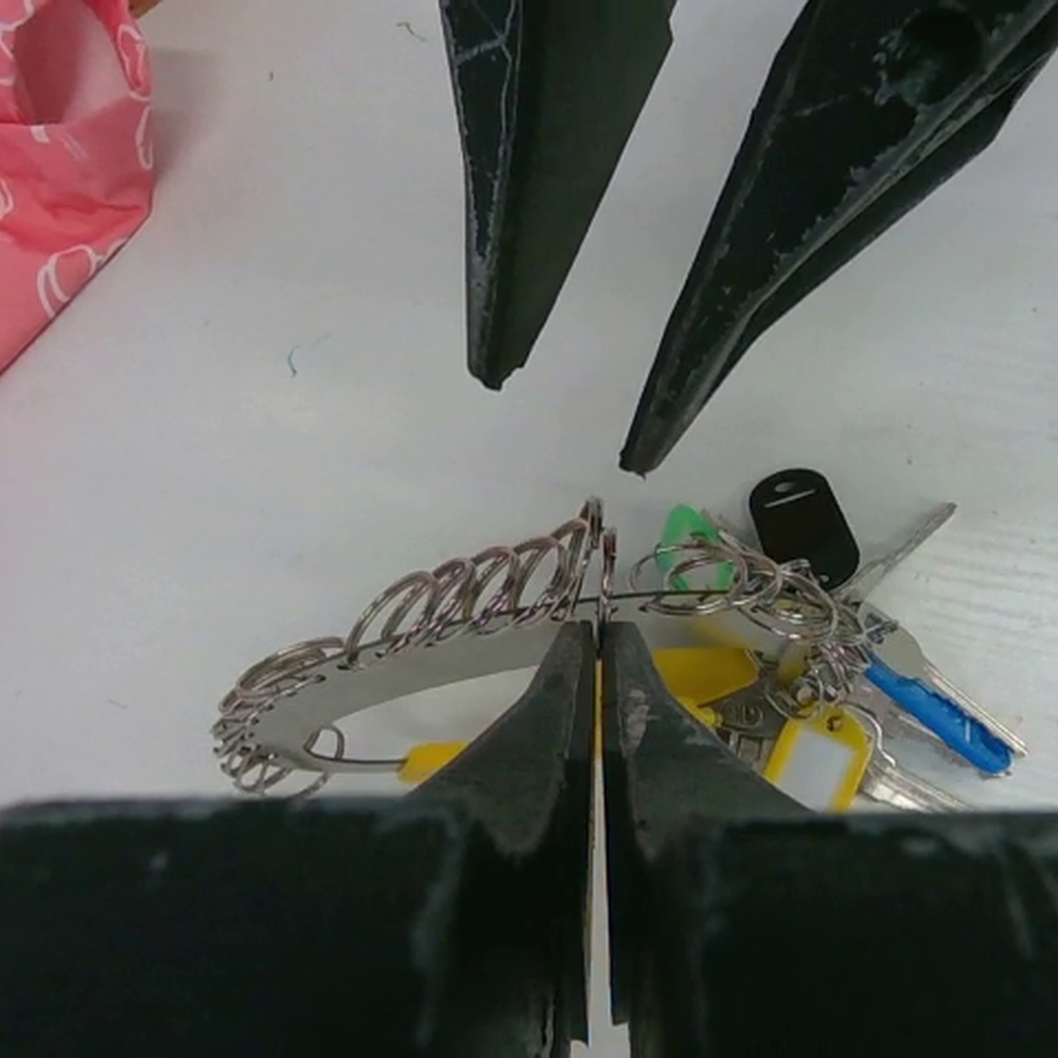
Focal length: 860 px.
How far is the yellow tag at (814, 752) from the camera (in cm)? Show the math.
Real size ≈ 2.2 cm
Edges: (782, 736), (862, 776)
Apparent size = √((862 − 782)² + (776 − 736)²) = 89 px
Distance from the camera = focal length × real size ÷ apparent size = 860 × 2.2 ÷ 89 = 21.3 cm
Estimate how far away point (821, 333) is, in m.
0.248
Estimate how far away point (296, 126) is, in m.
0.315
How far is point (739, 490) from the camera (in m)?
0.241
